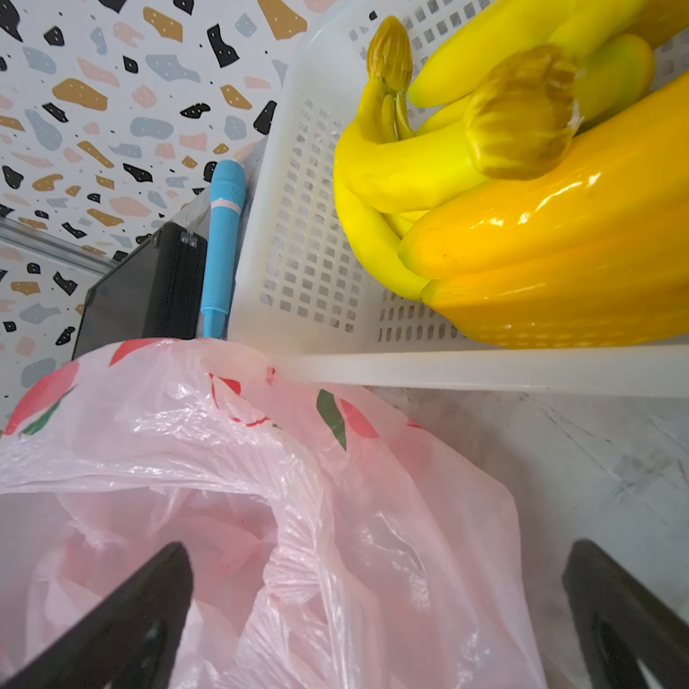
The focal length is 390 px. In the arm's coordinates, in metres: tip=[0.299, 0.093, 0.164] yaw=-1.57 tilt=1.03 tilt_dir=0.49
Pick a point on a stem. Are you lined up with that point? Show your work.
Stem: at (522, 114)
Spot straight below the gripper: (557, 539)
Error right in the image: about 0.047 m (as if seen from straight overhead; perspective puts the point's pixel left of the landing spot)
Error up in the image: about 0.118 m
Image right, in the arm's axes = (cos(yaw), sin(yaw)) = (cos(-1.57), sin(-1.57)) = (0.001, -1.000)
Image up, in the arm's axes = (-sin(yaw), cos(yaw)) = (1.000, 0.001)
Move = error right * image right + error up * image up = 0.047 * (0.001, -1.000) + 0.118 * (1.000, 0.001) = (0.118, -0.047) m
Goal = tip + move = (0.299, 0.093) + (0.118, -0.047) = (0.417, 0.046) m
Length of the move = sqrt(0.118^2 + (-0.047)^2) = 0.127 m
Lined up (within 0.02 m)? 0.127 >= 0.02, so no
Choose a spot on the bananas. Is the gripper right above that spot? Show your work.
Bananas: at (642, 209)
Spot straight below the gripper: (557, 539)
Error right in the image: about 0.070 m
Error up in the image: about 0.107 m
Image right, in the arm's axes = (cos(yaw), sin(yaw)) = (cos(-1.57), sin(-1.57)) = (0.001, -1.000)
Image up, in the arm's axes = (-sin(yaw), cos(yaw)) = (1.000, 0.001)
Move = error right * image right + error up * image up = 0.070 * (0.001, -1.000) + 0.107 * (1.000, 0.001) = (0.107, -0.070) m
Goal = tip + move = (0.299, 0.093) + (0.107, -0.070) = (0.406, 0.023) m
Length of the move = sqrt(0.107^2 + (-0.070)^2) = 0.128 m
Lined up (within 0.02 m)? 0.128 >= 0.02, so no
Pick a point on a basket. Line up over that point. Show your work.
Basket: at (314, 239)
Spot straight below the gripper: (557, 539)
Error right in the image: about -0.123 m
Error up in the image: about 0.189 m
Image right, in the arm's axes = (cos(yaw), sin(yaw)) = (cos(-1.57), sin(-1.57)) = (0.001, -1.000)
Image up, in the arm's axes = (-sin(yaw), cos(yaw)) = (1.000, 0.001)
Move = error right * image right + error up * image up = -0.123 * (0.001, -1.000) + 0.189 * (1.000, 0.001) = (0.189, 0.123) m
Goal = tip + move = (0.299, 0.093) + (0.189, 0.123) = (0.488, 0.216) m
Length of the move = sqrt(0.189^2 + 0.123^2) = 0.225 m
Lined up to begin with (within 0.02 m)? 0.225 >= 0.02, so no
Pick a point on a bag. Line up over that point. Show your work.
Bag: at (194, 477)
Spot straight below the gripper: (557, 539)
Error right in the image: about -0.115 m
Error up in the image: about 0.024 m
Image right, in the arm's axes = (cos(yaw), sin(yaw)) = (cos(-1.57), sin(-1.57)) = (0.001, -1.000)
Image up, in the arm's axes = (-sin(yaw), cos(yaw)) = (1.000, 0.001)
Move = error right * image right + error up * image up = -0.115 * (0.001, -1.000) + 0.024 * (1.000, 0.001) = (0.024, 0.115) m
Goal = tip + move = (0.299, 0.093) + (0.024, 0.115) = (0.323, 0.208) m
Length of the move = sqrt(0.024^2 + 0.115^2) = 0.117 m
Lined up to begin with (within 0.02 m)? 0.117 >= 0.02, so no
